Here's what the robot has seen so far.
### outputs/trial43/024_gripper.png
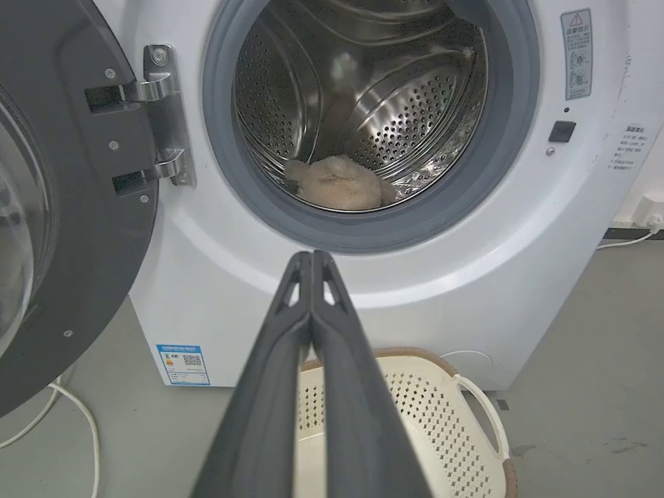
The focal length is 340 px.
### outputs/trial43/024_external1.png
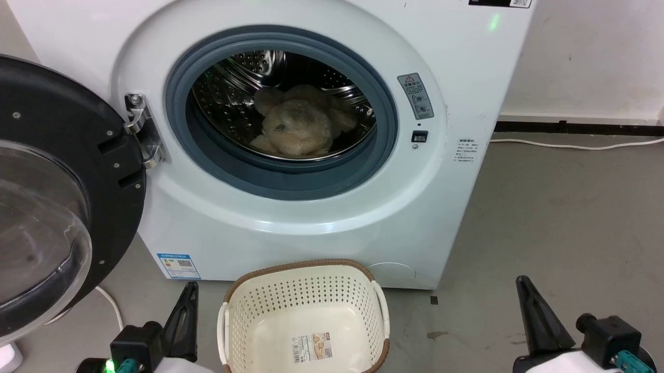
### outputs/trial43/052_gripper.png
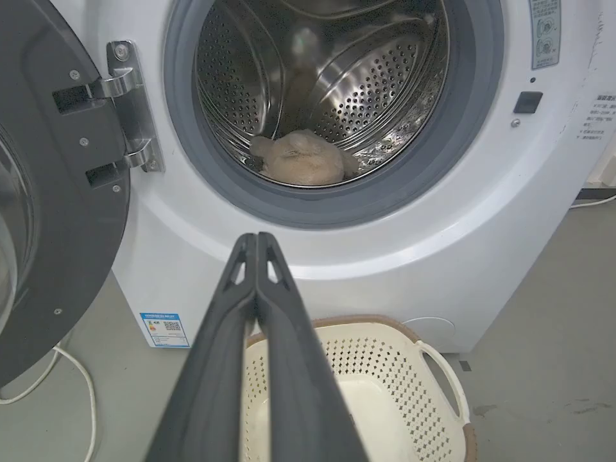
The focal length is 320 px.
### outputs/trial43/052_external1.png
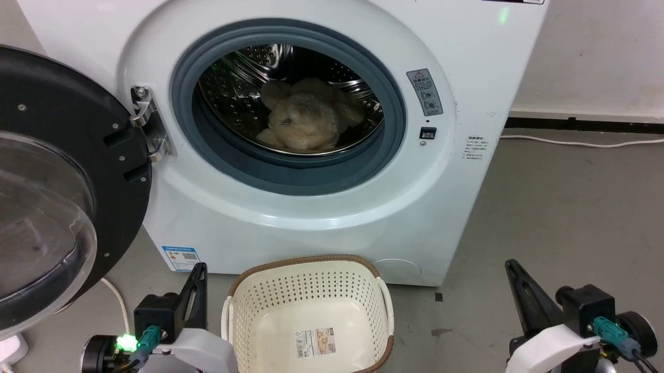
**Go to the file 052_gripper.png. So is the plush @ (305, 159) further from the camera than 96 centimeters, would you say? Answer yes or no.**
No.

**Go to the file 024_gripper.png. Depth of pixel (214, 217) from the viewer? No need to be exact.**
41 centimeters.

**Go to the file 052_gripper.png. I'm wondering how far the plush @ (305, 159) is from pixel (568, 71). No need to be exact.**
33 centimeters.

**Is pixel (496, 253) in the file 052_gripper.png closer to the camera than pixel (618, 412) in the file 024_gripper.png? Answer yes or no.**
Yes.

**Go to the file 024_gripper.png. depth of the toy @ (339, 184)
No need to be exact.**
54 centimeters.

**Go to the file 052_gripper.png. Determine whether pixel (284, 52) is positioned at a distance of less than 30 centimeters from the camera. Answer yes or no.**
No.

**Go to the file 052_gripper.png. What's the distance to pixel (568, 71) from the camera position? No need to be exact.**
32 centimeters.

